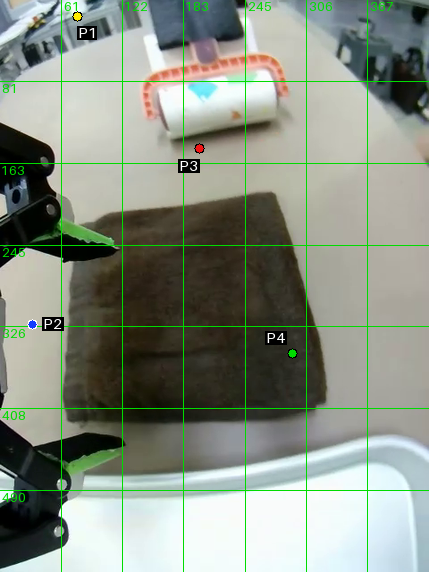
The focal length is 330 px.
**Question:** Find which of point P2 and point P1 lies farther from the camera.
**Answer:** point P1

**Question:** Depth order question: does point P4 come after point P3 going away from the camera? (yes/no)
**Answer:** no

